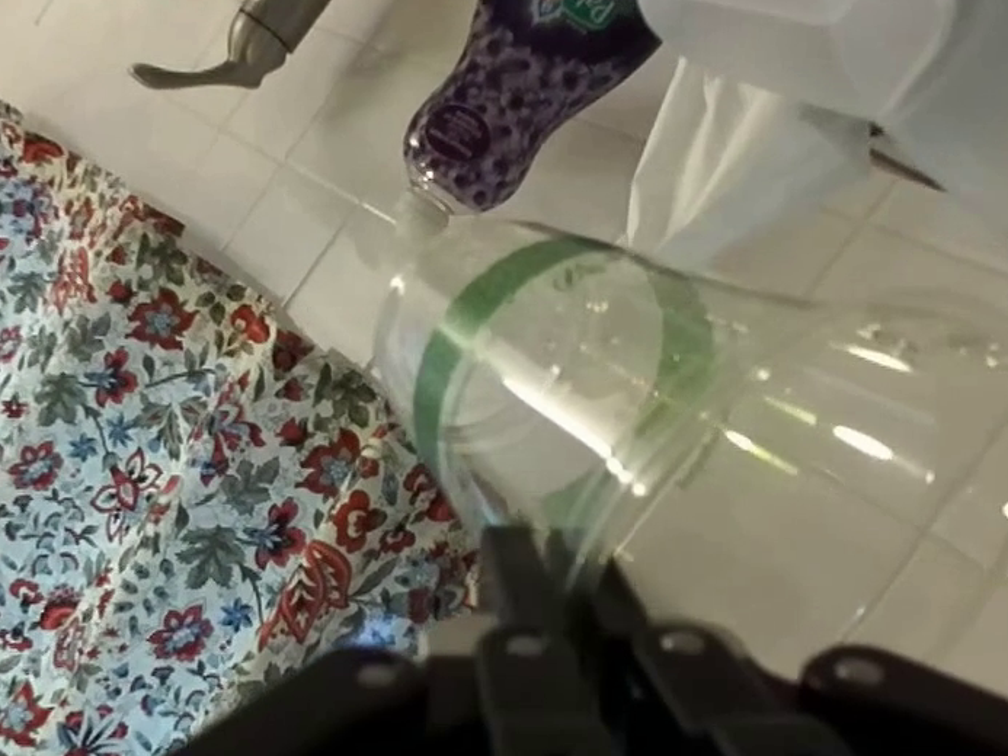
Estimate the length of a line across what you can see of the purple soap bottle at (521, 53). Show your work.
Actual size ≈ 8.2 cm
Endpoints: (469, 27), (603, 95)
Size in pixels = √((603 - 469)² + (95 - 27)²) = 150 px
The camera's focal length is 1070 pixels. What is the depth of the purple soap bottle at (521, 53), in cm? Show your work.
Depth = focal length · actual size / size in pixels = 1070 · 8.2 / 150 = 58.5 cm
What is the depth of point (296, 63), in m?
0.964
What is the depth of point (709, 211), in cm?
38.5
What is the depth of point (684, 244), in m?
0.392
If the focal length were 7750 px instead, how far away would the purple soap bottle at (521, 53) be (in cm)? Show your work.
Depth = focal length · actual size / size in pixels = 7750 · 8.2 / 150 = 423.7 cm
